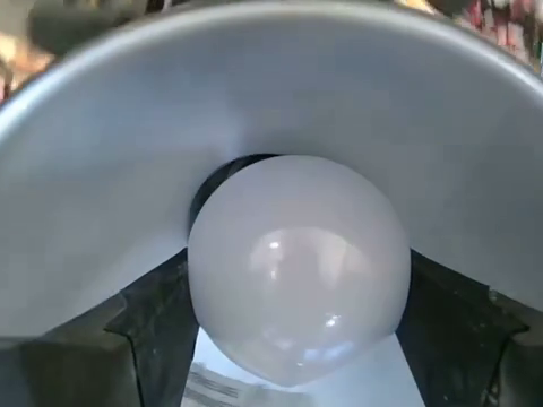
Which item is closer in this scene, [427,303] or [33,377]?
[33,377]

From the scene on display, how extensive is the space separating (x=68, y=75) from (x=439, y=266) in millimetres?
89

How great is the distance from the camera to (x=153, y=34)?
6.4 cm

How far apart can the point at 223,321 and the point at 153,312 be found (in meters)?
0.015

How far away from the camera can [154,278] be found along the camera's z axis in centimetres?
8.2

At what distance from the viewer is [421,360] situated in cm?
9.0

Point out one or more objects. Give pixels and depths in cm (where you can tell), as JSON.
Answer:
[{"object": "white lightbulb", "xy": [295, 271], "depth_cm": 7.5}, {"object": "silvery reflector", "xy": [70, 193]}]

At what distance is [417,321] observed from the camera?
3.57 inches

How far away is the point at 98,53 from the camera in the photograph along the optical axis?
0.065 meters

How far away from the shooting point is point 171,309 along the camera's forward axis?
0.077 meters

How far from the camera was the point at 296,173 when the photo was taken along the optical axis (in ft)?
0.267

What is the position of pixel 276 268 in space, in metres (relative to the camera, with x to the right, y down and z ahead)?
(0.001, 0.013, 0.075)

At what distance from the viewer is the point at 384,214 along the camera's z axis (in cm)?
8.2

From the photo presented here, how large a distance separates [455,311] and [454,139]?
0.121ft

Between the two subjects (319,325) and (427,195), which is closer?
(319,325)

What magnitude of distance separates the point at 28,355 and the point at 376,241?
0.205 feet

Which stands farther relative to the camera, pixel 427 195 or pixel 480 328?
pixel 427 195

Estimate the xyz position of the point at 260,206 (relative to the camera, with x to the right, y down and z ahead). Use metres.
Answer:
(-0.002, 0.001, 0.077)
